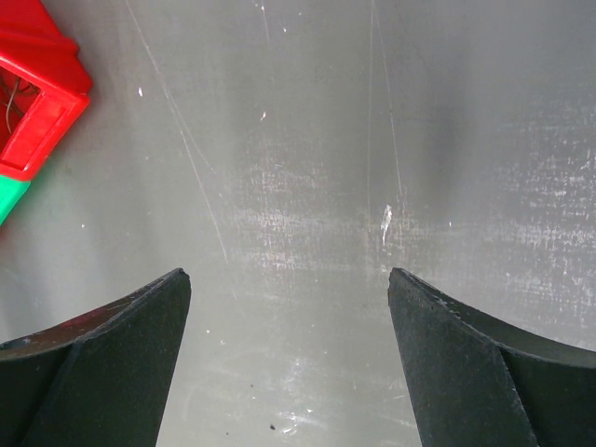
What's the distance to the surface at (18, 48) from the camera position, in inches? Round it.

approximately 10 inches

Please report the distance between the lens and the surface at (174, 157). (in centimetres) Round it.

approximately 29 centimetres

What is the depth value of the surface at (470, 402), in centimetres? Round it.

approximately 8 centimetres

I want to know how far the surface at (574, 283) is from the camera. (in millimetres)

approximately 198 millimetres

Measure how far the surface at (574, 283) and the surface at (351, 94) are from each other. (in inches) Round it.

approximately 6 inches

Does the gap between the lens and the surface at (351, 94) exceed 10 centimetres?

yes

